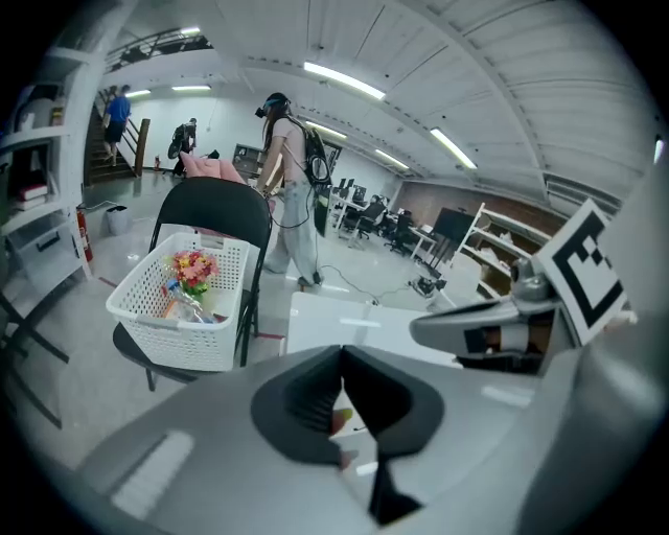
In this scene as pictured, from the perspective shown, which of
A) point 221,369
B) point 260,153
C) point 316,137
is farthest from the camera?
point 260,153

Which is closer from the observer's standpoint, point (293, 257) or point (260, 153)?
point (293, 257)

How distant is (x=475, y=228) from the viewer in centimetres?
257.6

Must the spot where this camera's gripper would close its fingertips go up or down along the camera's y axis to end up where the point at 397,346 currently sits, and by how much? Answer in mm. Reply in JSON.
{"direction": "down", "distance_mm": 268}

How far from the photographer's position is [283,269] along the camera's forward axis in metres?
1.466

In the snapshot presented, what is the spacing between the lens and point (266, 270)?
141.3 cm

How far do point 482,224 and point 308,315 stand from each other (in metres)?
4.228

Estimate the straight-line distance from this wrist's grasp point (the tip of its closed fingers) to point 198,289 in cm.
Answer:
48.0

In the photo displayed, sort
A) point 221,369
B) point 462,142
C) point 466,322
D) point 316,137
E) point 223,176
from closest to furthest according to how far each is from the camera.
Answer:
point 466,322 < point 221,369 < point 316,137 < point 223,176 < point 462,142

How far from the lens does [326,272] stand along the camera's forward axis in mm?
1813

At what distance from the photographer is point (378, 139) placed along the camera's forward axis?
12.871ft

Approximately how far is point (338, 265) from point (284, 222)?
1051 millimetres

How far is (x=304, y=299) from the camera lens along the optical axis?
629 millimetres

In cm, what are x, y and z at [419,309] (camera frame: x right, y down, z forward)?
(101.6, 54.1, 184.9)

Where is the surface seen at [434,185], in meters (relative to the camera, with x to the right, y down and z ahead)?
(3.193, -2.778, 4.520)

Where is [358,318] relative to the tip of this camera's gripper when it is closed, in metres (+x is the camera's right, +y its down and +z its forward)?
(0.069, 0.163, 0.539)

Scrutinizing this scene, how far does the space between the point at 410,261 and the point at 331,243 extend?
2.253m

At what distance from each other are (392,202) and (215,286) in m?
6.742

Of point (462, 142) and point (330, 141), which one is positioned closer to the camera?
point (462, 142)

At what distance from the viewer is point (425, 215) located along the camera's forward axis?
4660 mm

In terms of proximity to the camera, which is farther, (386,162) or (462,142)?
(386,162)

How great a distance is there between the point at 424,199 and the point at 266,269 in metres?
5.502

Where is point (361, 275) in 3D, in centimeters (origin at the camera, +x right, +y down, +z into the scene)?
(28.7, 10.7, 209.7)

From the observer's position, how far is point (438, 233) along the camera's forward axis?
3744 millimetres

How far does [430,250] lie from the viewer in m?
4.136

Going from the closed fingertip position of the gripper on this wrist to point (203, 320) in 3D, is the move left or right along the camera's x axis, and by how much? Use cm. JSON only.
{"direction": "left", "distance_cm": 39.0}

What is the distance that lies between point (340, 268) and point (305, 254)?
33.20 inches
